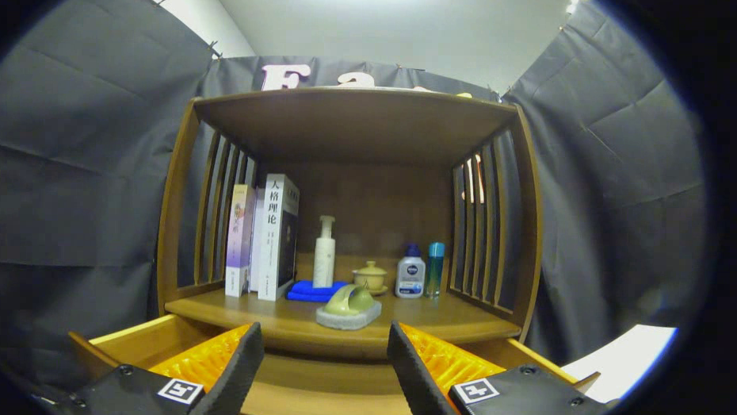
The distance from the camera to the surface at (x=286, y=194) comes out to 0.488 metres.
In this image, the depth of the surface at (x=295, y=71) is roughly 1.356 metres.
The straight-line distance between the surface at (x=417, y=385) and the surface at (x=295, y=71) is 1.709 metres.
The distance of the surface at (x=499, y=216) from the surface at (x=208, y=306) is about 0.517 metres.
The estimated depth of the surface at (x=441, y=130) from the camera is 0.468 metres.
